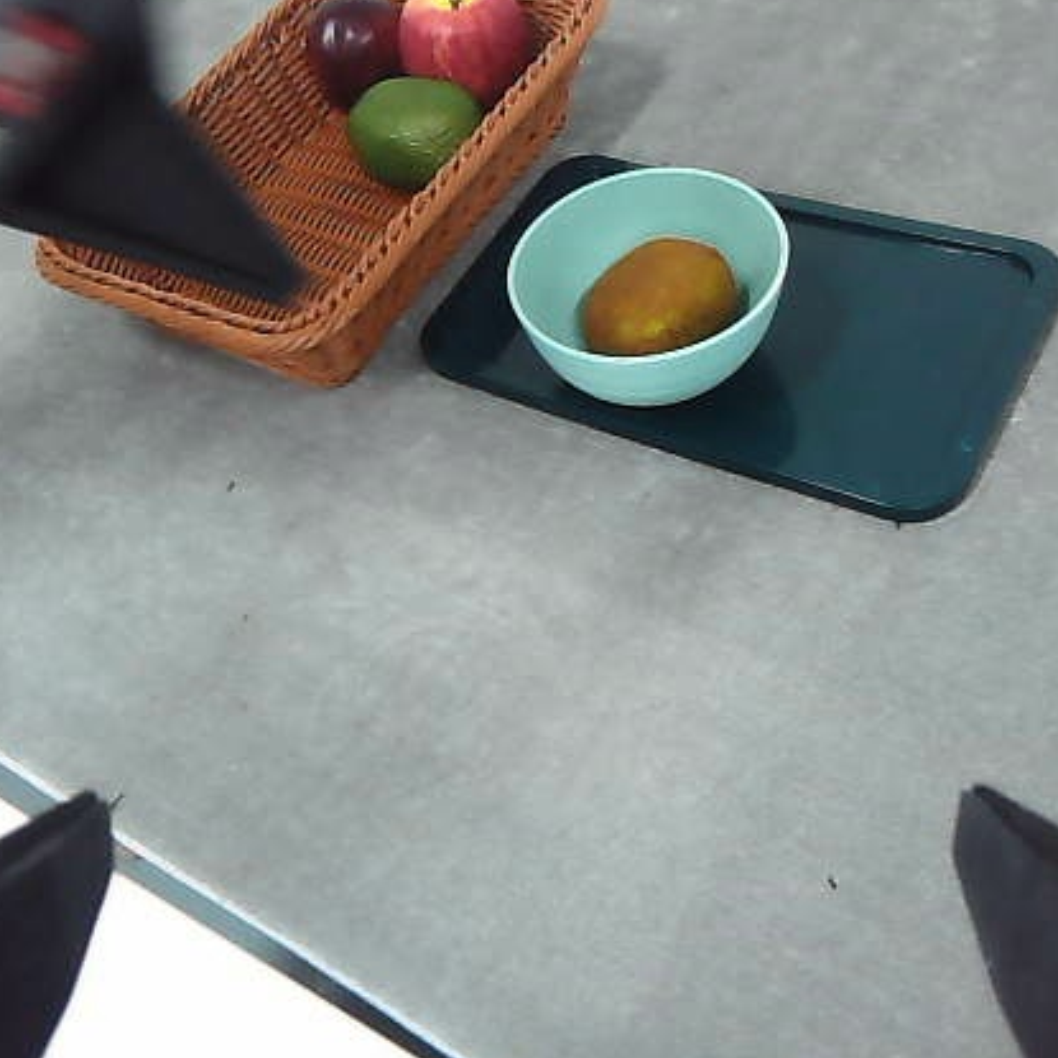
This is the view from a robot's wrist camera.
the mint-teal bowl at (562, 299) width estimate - 119 millimetres.
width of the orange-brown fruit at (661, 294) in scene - 70 millimetres.
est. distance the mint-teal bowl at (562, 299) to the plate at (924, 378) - 163 millimetres.
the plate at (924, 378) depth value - 494 millimetres.
